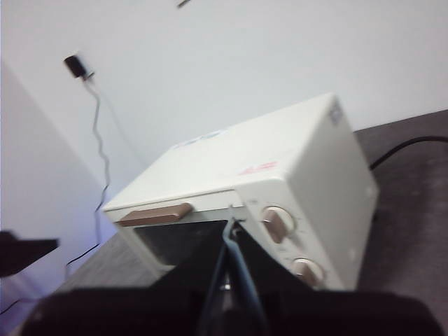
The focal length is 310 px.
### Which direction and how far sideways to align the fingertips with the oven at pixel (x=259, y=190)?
Right: 31 mm.

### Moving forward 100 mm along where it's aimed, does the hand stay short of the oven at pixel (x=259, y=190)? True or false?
True.

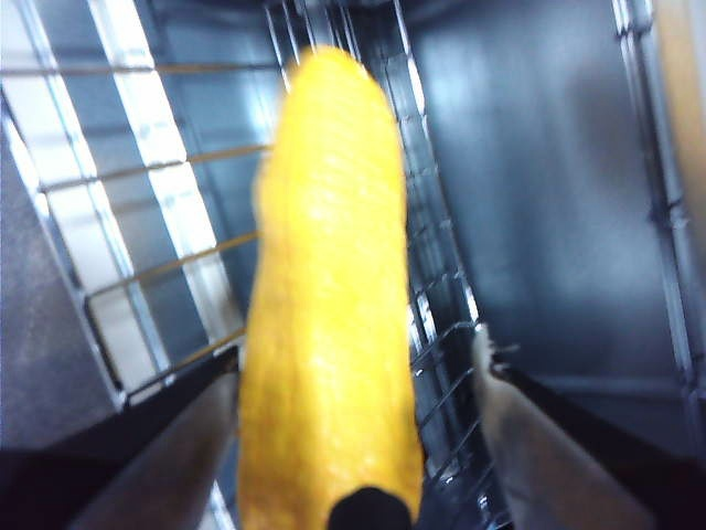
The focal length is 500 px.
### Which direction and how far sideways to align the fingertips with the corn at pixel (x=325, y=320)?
Left: 8 mm.

